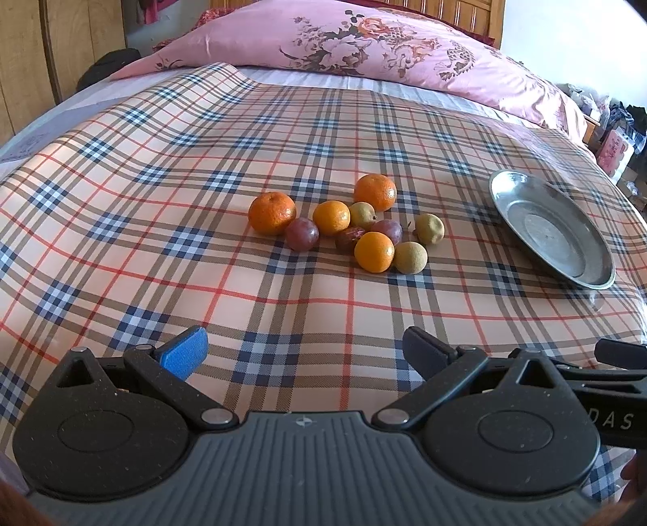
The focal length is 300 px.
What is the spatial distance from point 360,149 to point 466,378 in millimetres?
370

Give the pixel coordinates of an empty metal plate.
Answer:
(598,278)

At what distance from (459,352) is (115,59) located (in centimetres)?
218.3

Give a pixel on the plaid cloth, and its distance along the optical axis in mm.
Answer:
[282, 307], 216 mm

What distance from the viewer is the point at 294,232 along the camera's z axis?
250mm

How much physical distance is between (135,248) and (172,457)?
25.0 cm

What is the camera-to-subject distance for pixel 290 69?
738 millimetres

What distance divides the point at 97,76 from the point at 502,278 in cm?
209.7

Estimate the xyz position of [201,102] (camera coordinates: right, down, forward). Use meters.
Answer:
(-0.196, -0.283, 0.479)

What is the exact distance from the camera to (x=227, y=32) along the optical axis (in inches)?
26.20

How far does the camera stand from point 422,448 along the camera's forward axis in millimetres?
49

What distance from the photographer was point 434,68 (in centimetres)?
68.5

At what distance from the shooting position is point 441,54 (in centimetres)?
68.3

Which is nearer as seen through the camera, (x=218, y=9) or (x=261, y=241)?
(x=261, y=241)

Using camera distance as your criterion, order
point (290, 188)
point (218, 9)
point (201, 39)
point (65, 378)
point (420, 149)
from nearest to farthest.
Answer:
point (65, 378), point (290, 188), point (420, 149), point (201, 39), point (218, 9)

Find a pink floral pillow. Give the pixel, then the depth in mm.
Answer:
[364, 44], 669 mm

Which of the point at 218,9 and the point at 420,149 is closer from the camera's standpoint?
the point at 420,149

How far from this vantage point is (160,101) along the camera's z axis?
41.7 centimetres

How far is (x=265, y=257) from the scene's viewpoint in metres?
0.254

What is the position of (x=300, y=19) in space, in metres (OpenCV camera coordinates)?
(-0.024, -0.666, 0.657)
